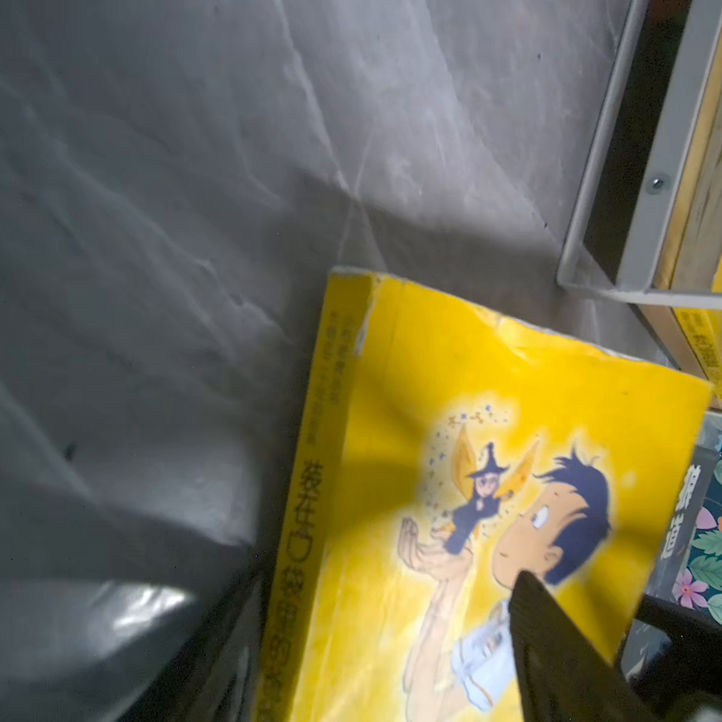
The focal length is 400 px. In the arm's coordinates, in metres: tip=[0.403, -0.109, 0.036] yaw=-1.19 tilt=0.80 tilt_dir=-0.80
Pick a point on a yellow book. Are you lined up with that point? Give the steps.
Yellow book: pixel (493, 455)
Where the gripper would land, going straight down: (387, 599)
Offset right in the image ~ 0.028 m
Offset up in the image ~ 0.029 m
Image right, in the arm's axes = (cos(yaw), sin(yaw)) = (cos(-1.19), sin(-1.19)) = (0.372, -0.928)
Image up, in the arm's axes = (-sin(yaw), cos(yaw)) = (0.928, 0.372)
Move = offset right * image right + offset up * image up = 0.028 * (0.372, -0.928) + 0.029 * (0.928, 0.372) = (0.037, -0.015) m
Goal = tip + move = (0.403, -0.109) + (0.037, -0.015) = (0.440, -0.124) m
Distance to move = sqrt(0.037**2 + (-0.015)**2) = 0.040 m
Lined up (within 0.02 m)? 0.040 >= 0.02, so no
